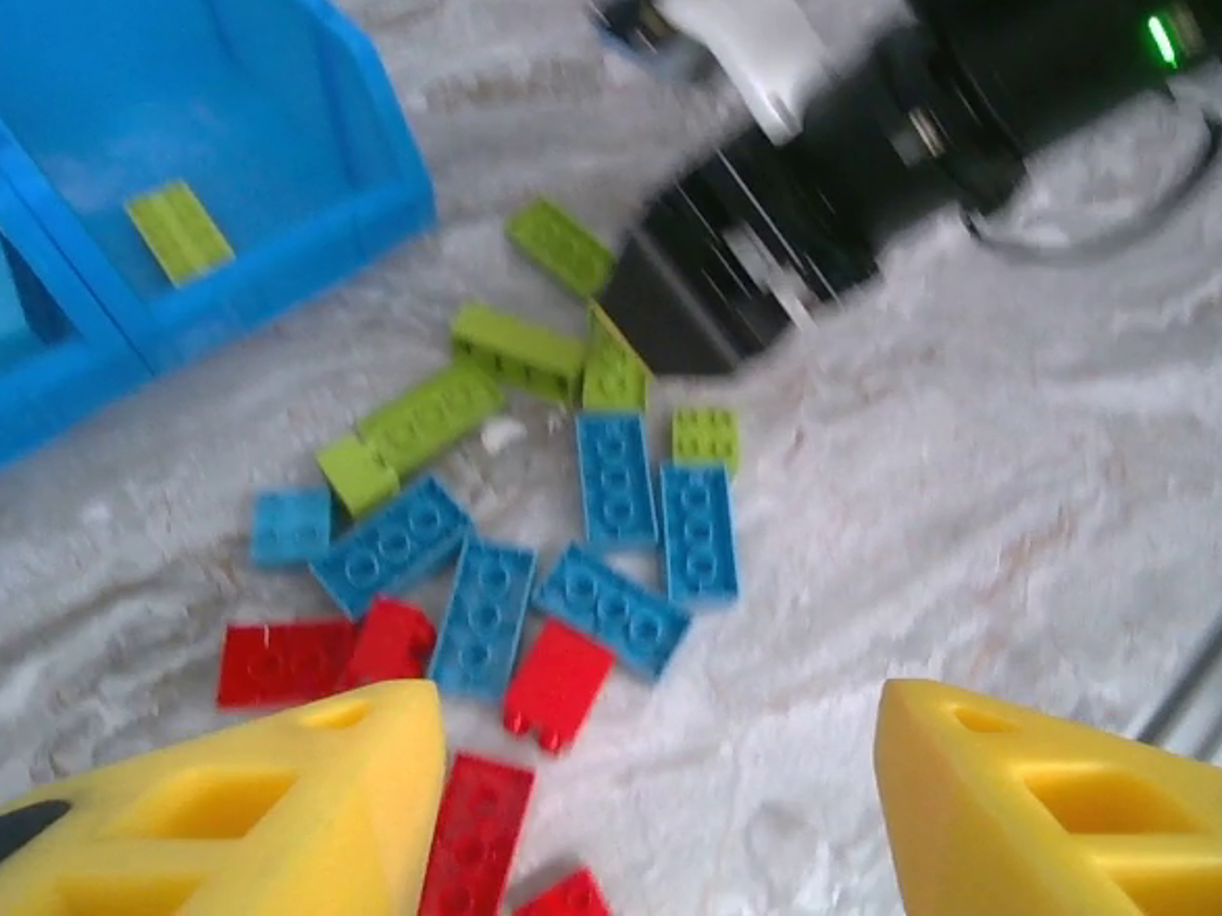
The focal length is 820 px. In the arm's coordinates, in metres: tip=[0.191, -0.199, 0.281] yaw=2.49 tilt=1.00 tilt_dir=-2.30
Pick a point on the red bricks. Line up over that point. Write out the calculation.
Red bricks: pixel (284, 660)
Going straight down, the gripper lands at: (577, 858)
Offset right in the image ≈ -0.118 m
Offset up in the image ≈ 0.066 m
Image right, in the arm's axes = (cos(yaw), sin(yaw)) = (cos(2.49), sin(2.49)) = (-0.795, 0.606)
Image up, in the arm's axes = (-sin(yaw), cos(yaw)) = (-0.606, -0.795)
Move = offset right × image right + offset up × image up = -0.118 × (-0.795, 0.606) + 0.066 × (-0.606, -0.795) = (0.054, -0.124) m
Goal = tip + move = (0.191, -0.199) + (0.054, -0.124) = (0.245, -0.323) m
Distance to move = √(0.054² + (-0.124)²) = 0.135 m
Lined up to begin with (within 0.02 m)? 0.135 ≥ 0.02, so no
